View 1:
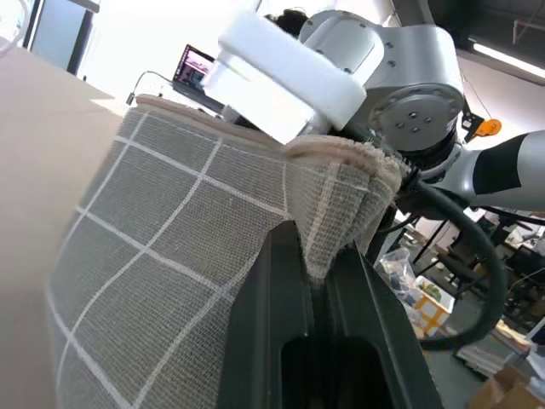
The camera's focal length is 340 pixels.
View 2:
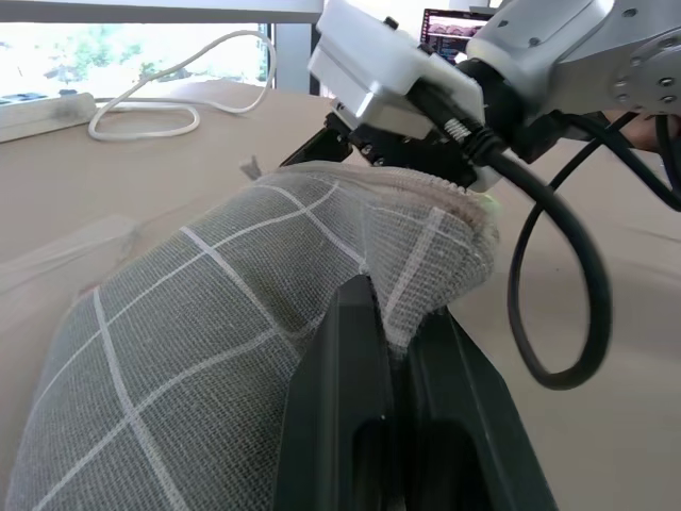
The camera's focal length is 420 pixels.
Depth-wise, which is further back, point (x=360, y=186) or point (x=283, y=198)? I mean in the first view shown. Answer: point (x=283, y=198)
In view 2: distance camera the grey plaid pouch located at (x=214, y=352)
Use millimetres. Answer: 91
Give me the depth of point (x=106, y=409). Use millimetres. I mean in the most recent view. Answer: 87
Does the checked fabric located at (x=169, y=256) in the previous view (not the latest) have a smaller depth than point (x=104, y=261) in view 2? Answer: Yep
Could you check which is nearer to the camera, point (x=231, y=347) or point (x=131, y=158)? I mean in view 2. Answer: point (x=231, y=347)
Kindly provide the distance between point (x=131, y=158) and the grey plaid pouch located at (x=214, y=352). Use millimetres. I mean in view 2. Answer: 382
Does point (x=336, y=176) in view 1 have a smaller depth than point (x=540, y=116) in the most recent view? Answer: Yep
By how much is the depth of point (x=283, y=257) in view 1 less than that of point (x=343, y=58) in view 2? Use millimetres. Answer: 59
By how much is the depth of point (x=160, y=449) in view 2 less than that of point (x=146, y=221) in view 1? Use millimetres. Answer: 57
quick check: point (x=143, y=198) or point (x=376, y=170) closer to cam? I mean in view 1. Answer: point (x=376, y=170)
